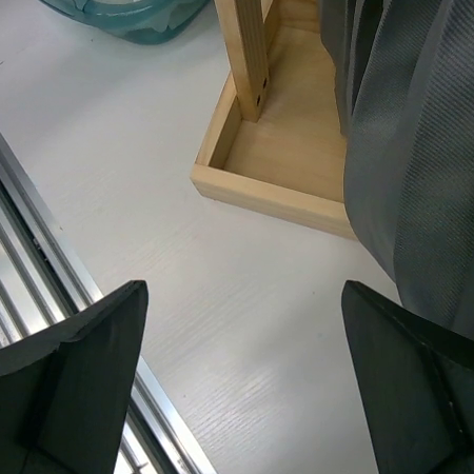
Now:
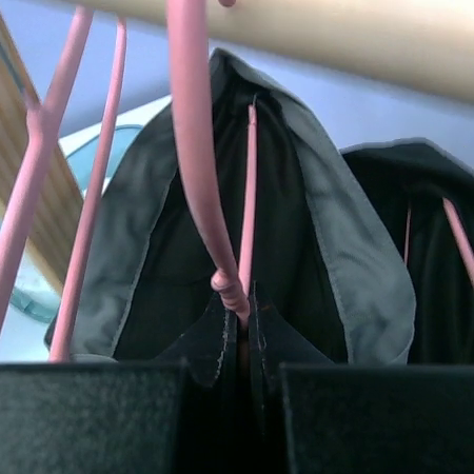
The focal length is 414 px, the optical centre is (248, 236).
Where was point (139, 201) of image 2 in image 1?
out of view
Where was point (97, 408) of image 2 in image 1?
on the gripper
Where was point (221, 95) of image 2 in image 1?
out of view
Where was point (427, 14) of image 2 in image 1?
out of view
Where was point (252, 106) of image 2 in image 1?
out of view
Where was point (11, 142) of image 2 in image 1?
out of view
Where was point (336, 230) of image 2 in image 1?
out of view
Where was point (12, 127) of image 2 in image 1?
out of view
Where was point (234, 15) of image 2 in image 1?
out of view
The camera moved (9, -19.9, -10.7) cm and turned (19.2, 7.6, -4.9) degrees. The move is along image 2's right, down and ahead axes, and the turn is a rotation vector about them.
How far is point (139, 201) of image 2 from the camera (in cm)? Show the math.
Same point in image 1: out of view, so can't triangulate
Depth ~ 24.4 cm
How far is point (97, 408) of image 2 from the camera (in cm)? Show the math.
Same point in image 1: it moves with the camera, so can't triangulate
Depth ~ 3.2 cm
